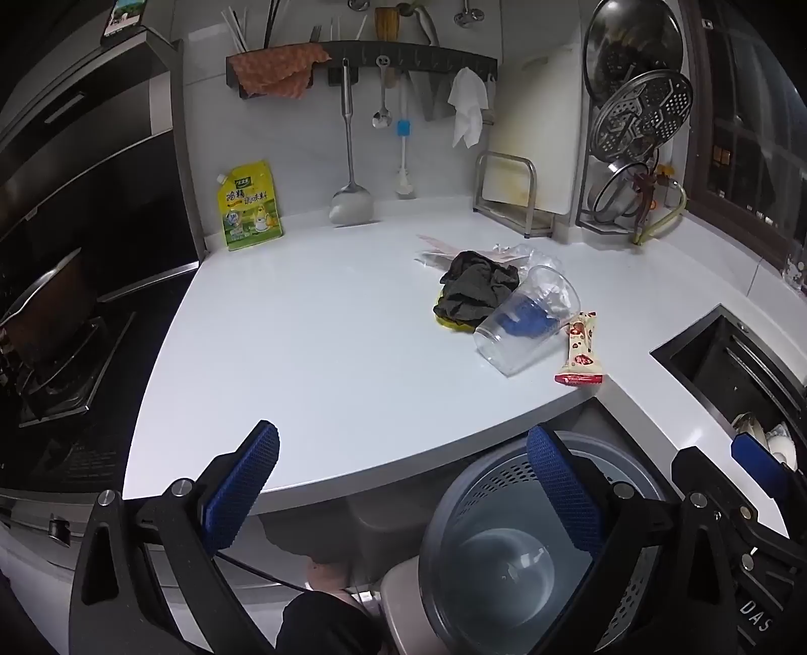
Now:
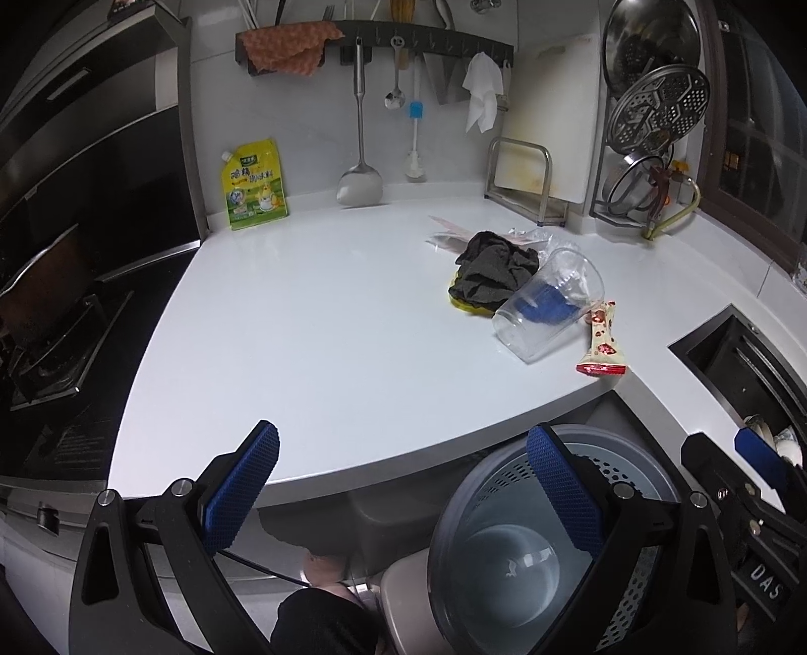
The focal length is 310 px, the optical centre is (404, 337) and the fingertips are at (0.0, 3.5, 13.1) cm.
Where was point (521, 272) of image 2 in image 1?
[502, 289]
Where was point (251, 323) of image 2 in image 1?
[251, 344]
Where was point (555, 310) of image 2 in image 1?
[534, 324]
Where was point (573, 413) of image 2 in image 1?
[558, 420]
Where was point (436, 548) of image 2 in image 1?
[425, 553]
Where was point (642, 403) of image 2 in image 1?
[624, 411]
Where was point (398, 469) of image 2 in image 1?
[391, 475]
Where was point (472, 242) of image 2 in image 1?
[455, 262]
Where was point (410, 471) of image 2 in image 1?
[402, 476]
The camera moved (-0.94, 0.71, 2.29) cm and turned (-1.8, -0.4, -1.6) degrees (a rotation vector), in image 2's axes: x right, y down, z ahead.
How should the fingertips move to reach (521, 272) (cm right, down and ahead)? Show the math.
Match in image 1: (502, 289)
Lens distortion: too large to triangulate
Depth: about 29.6 cm
Right of the camera: about 12.0 cm
Down from the camera: about -6.6 cm
From the fingertips = (right, down, depth) - fingertips = (12.0, -6.6, 29.6) - (0.0, 3.5, 13.1) = (12.0, -10.1, 16.5) cm
Between the fingers? no
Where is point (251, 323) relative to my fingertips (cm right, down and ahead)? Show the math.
Match in image 1: (251, 344)
Lens distortion: small
Without the rotation = (251, 344) rotated by (1.8, 0.4, 1.6) degrees = (254, 330)
Shift in y = 330 - 323 = 7 px, too small to triangulate
Depth: about 30.1 cm
Right of the camera: about -16.3 cm
Down from the camera: about -1.5 cm
From the fingertips = (right, down, depth) - fingertips = (-16.3, -1.5, 30.1) - (0.0, 3.5, 13.1) = (-16.3, -5.0, 17.0) cm
Between the fingers? no
